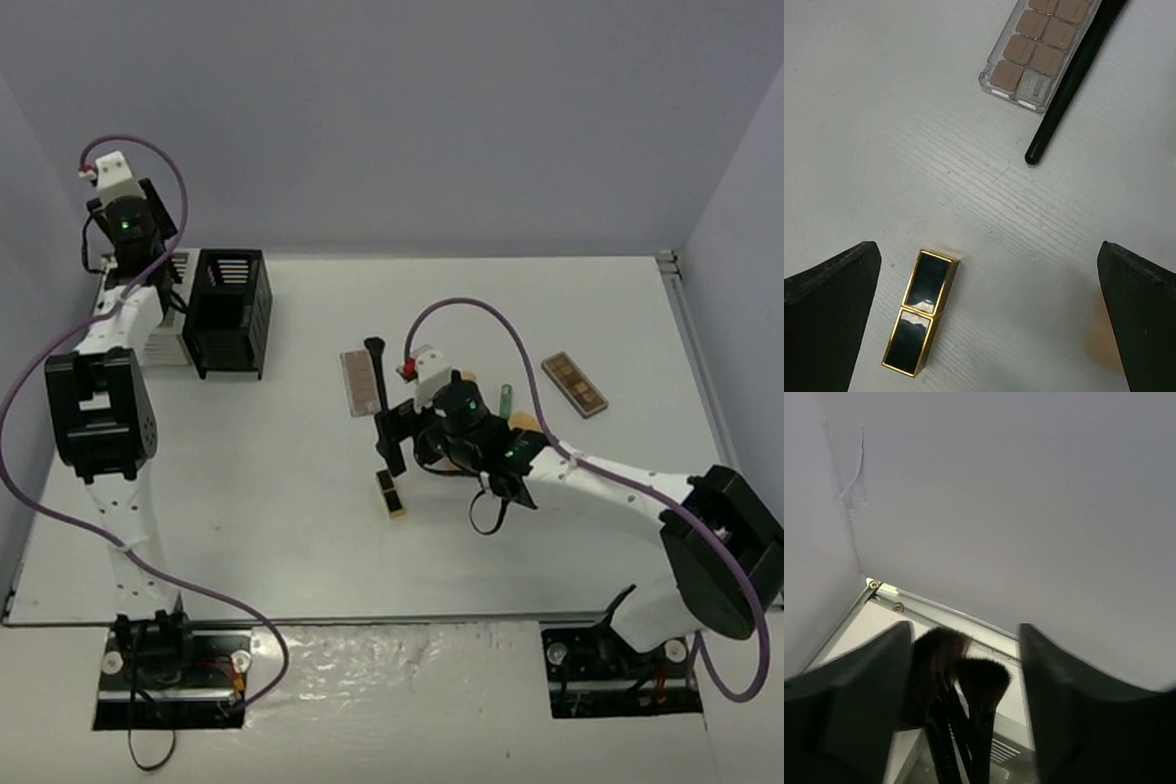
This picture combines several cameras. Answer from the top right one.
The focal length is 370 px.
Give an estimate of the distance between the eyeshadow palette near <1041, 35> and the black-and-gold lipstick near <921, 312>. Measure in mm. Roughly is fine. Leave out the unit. 200
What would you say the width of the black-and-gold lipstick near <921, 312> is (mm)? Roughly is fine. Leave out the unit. 25
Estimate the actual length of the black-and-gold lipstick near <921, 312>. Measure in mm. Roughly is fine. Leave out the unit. 74
